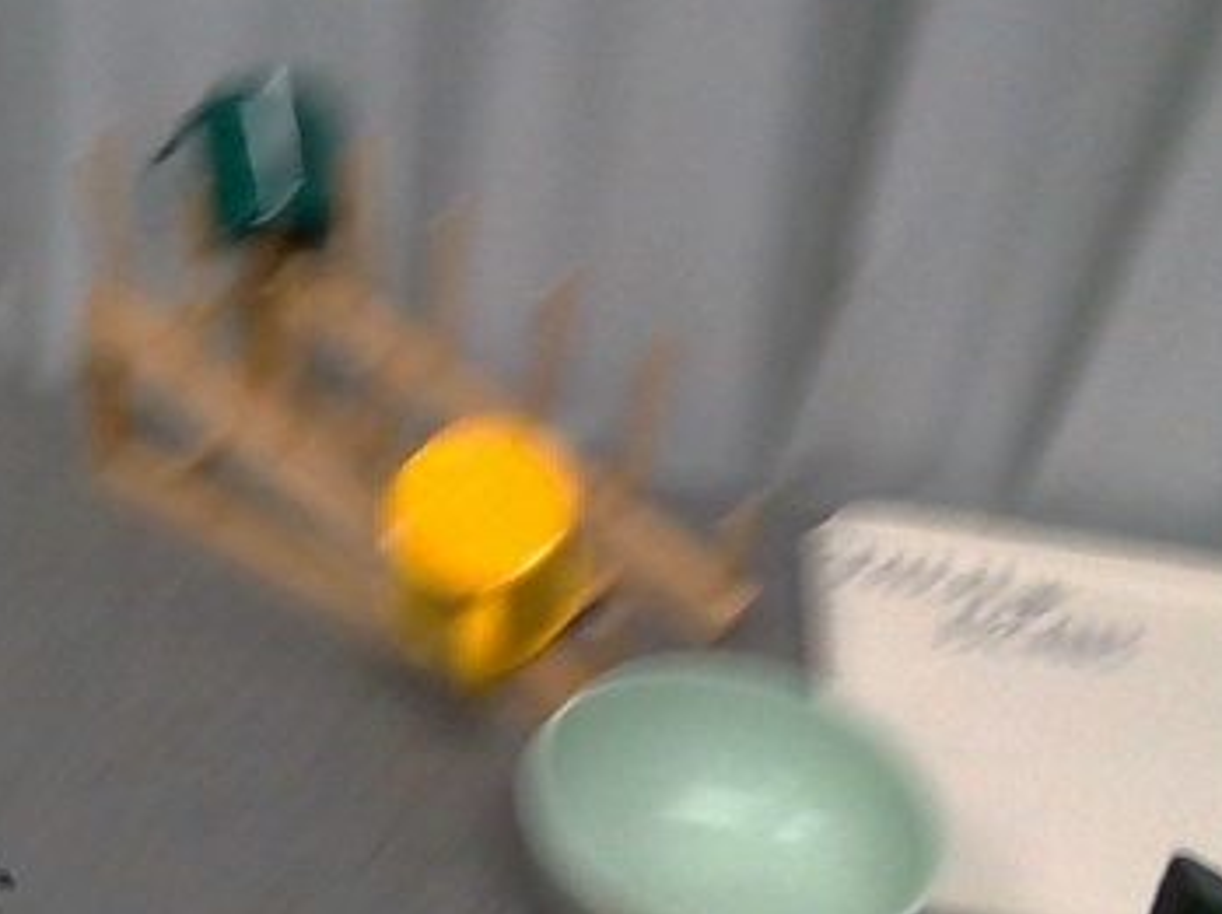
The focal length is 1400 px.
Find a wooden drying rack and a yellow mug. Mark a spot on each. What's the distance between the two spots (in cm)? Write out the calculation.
Wooden drying rack: pixel (260, 400), depth ~ 64.8 cm
Yellow mug: pixel (484, 506), depth ~ 50.9 cm
Gap across the image ~ 11.4 cm
Depth gap = 64.8 - 50.9 = 13.9 cm
Straight-line distance = sqrt(gap across the image**2 + depth gap**2) = sqrt(11.4**2 + 13.9**2) = 18.0 cm
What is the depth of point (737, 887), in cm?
49.1
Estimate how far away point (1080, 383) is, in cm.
68.5
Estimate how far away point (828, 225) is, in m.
0.670
